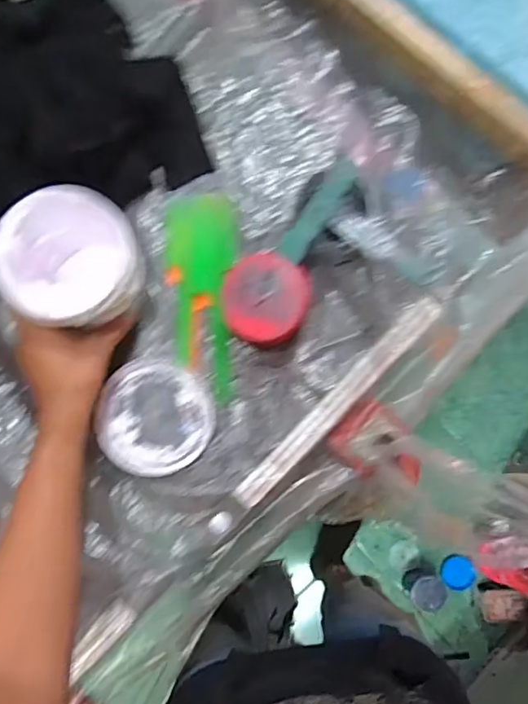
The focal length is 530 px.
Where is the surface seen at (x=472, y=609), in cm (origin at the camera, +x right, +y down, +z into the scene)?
(56.6, 70.1, 136.8)

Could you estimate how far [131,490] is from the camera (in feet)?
1.96

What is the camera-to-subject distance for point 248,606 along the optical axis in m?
1.35

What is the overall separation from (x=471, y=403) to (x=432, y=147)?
38.86 inches

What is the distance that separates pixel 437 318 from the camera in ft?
2.13

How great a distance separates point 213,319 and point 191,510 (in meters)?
0.22

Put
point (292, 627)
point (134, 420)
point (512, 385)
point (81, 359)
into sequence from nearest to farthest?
point (81, 359) < point (134, 420) < point (292, 627) < point (512, 385)

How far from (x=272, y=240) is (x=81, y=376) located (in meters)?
0.28

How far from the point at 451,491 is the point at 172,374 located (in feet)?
3.61

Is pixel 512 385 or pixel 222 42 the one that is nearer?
pixel 222 42

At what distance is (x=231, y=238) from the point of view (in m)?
0.66

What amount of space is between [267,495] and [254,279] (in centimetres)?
24.8

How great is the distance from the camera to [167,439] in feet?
1.98

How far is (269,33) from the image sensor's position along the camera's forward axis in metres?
0.71

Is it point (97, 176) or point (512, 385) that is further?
point (512, 385)

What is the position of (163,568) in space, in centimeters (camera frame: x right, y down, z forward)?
(-11.5, 24.9, 58.0)

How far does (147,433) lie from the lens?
602 millimetres

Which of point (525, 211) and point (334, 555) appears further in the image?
point (334, 555)

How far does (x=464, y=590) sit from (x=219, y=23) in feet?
4.55

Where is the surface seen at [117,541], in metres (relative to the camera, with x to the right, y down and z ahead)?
(-0.167, 0.218, 0.582)

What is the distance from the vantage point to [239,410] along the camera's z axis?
616mm

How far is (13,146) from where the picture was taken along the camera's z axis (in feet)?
2.10

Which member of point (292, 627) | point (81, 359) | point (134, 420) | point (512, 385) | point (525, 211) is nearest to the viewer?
point (81, 359)
